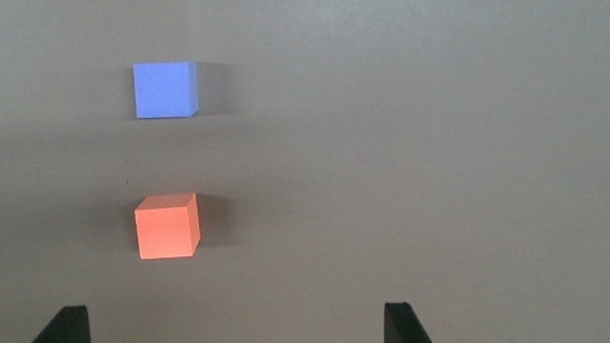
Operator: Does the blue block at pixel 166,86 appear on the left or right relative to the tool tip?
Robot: Left
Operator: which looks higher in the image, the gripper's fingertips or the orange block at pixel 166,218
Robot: The orange block at pixel 166,218
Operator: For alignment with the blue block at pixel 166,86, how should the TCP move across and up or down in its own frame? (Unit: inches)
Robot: 3.9 in left and 2.5 in up
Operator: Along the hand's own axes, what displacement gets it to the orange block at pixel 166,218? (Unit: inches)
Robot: 4.2 in left, 3.5 in down and 16.1 in forward
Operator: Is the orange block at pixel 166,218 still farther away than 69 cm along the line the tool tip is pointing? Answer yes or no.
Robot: No
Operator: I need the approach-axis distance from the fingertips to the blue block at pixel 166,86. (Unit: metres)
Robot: 0.392 m
